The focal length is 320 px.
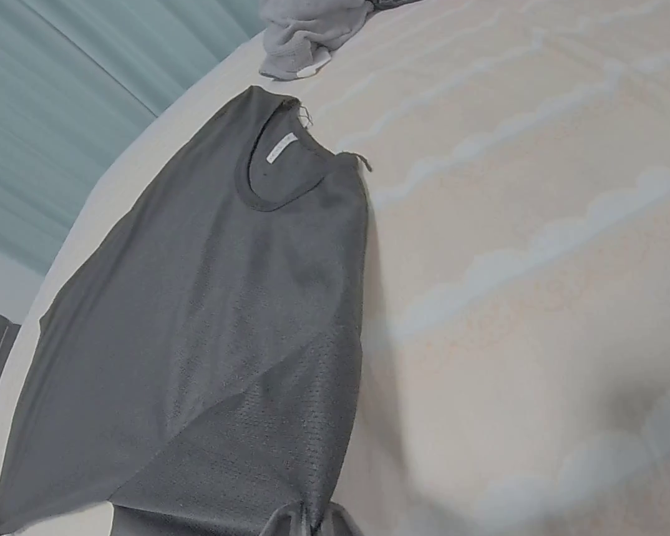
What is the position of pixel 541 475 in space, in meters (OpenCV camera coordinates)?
(0.064, 0.058, 0.075)

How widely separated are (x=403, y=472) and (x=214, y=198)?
0.259m

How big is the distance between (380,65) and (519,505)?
1.135ft

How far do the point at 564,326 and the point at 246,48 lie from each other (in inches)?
45.35

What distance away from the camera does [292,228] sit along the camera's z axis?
192 mm

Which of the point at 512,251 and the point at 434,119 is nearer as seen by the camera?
the point at 512,251

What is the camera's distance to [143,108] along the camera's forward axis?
1399 millimetres

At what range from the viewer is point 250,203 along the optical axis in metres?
0.235

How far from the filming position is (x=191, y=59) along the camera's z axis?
1302mm

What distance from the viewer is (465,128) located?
184mm

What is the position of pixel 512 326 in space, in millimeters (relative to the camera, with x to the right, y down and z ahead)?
(64, 18, 108)

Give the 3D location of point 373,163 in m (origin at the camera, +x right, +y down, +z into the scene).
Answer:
(0.025, -0.066, 0.206)

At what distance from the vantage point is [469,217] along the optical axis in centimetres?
14.6

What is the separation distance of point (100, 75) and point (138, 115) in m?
0.275

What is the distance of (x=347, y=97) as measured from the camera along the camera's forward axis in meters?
0.286

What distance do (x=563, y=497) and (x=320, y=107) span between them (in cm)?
32.8

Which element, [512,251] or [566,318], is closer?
[566,318]

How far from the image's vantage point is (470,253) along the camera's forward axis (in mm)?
135

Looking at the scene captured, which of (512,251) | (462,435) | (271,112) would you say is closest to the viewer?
(462,435)

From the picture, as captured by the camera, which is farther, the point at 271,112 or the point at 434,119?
the point at 271,112

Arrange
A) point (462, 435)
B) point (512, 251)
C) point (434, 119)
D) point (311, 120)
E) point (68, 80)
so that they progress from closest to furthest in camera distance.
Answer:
point (462, 435)
point (512, 251)
point (434, 119)
point (311, 120)
point (68, 80)

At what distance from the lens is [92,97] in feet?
4.216

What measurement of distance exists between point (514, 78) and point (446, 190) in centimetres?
11.2
